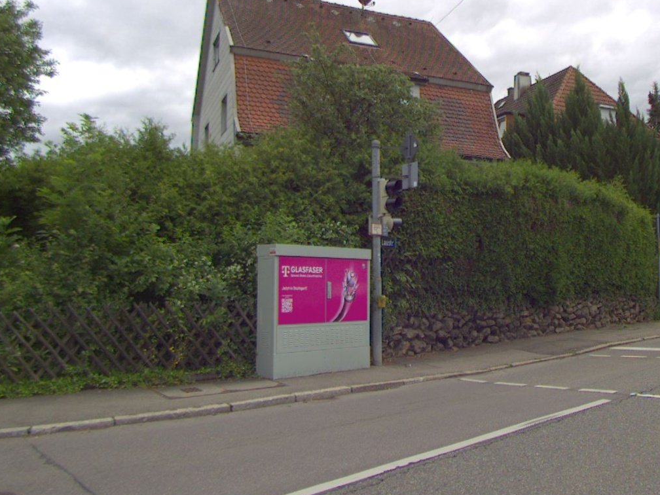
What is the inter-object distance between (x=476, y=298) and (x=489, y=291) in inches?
14.9

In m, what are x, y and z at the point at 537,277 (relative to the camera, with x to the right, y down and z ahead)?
(4.97, 0.69, 14.91)

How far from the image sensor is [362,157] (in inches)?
465

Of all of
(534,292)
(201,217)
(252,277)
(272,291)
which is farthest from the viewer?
(534,292)

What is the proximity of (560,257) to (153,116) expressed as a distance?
974cm

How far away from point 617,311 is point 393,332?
378 inches

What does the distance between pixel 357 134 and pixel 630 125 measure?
14.7 m

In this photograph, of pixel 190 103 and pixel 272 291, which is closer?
pixel 272 291

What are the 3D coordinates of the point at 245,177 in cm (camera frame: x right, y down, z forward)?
(-144, -119, 1156)

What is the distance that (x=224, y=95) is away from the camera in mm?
22634

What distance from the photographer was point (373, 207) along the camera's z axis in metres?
11.1

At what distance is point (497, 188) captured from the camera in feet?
42.8

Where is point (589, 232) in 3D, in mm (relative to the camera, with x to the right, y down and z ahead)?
(6809, -394, 16237)

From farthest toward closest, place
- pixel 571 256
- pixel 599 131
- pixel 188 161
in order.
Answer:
pixel 599 131
pixel 571 256
pixel 188 161

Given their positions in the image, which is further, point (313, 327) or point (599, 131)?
point (599, 131)

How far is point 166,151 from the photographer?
12573 millimetres

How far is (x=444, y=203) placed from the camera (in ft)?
40.8

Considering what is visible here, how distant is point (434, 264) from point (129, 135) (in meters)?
6.27

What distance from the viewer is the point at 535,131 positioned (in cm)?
2550

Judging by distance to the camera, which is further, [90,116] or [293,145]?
[90,116]

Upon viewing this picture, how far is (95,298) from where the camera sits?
9536mm

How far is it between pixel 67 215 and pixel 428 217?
6127mm

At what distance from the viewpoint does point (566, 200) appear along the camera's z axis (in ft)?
49.9
